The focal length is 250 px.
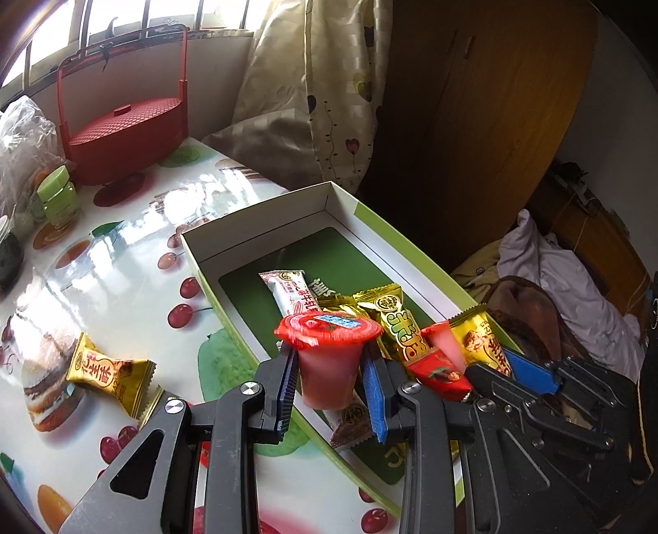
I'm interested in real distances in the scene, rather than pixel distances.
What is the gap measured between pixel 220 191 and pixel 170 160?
0.138 meters

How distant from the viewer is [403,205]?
884 millimetres

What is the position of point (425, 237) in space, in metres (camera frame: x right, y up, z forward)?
(0.380, 0.146, 0.907)

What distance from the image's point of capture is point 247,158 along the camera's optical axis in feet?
1.690

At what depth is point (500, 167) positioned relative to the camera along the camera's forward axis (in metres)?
0.597

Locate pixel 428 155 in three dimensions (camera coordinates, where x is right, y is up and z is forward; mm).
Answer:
(337, 399, 717)

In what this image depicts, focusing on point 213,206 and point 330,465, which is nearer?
point 330,465

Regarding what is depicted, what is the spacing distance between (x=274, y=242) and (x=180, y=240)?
0.089 meters

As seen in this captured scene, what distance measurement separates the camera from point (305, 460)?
0.117m

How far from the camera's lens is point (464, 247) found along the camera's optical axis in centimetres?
83.3

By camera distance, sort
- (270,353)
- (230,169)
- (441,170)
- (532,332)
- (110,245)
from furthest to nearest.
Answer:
(441,170) → (532,332) → (230,169) → (110,245) → (270,353)

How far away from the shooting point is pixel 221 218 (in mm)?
174

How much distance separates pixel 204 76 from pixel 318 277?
1.981 ft

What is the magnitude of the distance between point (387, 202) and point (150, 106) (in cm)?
82.8

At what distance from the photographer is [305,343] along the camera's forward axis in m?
0.098

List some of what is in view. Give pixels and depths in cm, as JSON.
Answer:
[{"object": "box", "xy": [370, 218], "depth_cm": 21.7}, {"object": "jelly cup", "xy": [329, 353], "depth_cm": 9.7}]

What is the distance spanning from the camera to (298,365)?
0.104 meters

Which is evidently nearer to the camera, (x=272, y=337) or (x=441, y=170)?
(x=272, y=337)
